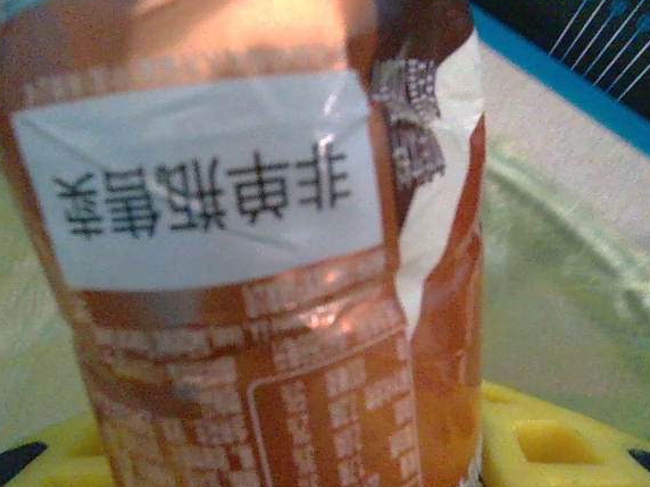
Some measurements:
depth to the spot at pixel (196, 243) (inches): 1.8
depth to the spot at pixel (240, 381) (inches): 1.8
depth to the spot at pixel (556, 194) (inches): 5.5
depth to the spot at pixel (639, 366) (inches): 5.3
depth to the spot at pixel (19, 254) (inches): 5.8
